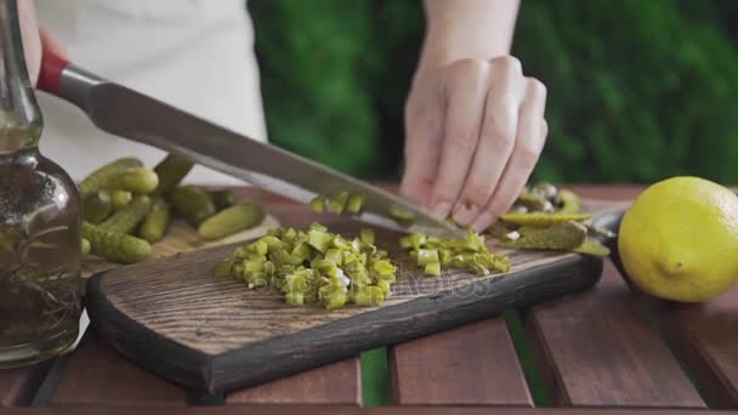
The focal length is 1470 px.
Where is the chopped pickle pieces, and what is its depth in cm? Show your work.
Location: (314, 267)
Edges: (222, 260), (395, 274)
Apparent size = √((395 - 222)² + (274 - 260)²) = 174 px
Real size ≈ 8.9 cm
Distance from the camera = focal length × real size / apparent size = 1470 × 8.9 / 174 = 75.2 cm
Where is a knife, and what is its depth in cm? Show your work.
Location: (223, 147)
Edges: (41, 78), (464, 234)
Apparent size = √((464 - 41)² + (234 - 78)²) = 451 px
Real size ≈ 25.8 cm
Distance from the camera = focal length × real size / apparent size = 1470 × 25.8 / 451 = 84.1 cm
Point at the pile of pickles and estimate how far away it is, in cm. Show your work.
Location: (151, 208)
Edges: (83, 210), (260, 205)
Apparent size = √((260 - 83)² + (210 - 205)²) = 177 px
Real size ≈ 10.7 cm
Distance from the camera = focal length × real size / apparent size = 1470 × 10.7 / 177 = 88.9 cm
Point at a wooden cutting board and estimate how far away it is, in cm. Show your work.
Location: (305, 339)
Edges: (101, 335), (600, 273)
Apparent size = √((600 - 101)² + (335 - 273)²) = 503 px
Real size ≈ 24.8 cm
Distance from the camera = focal length × real size / apparent size = 1470 × 24.8 / 503 = 72.5 cm
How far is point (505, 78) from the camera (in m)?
0.857
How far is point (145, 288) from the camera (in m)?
0.753
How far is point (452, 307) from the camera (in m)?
0.747
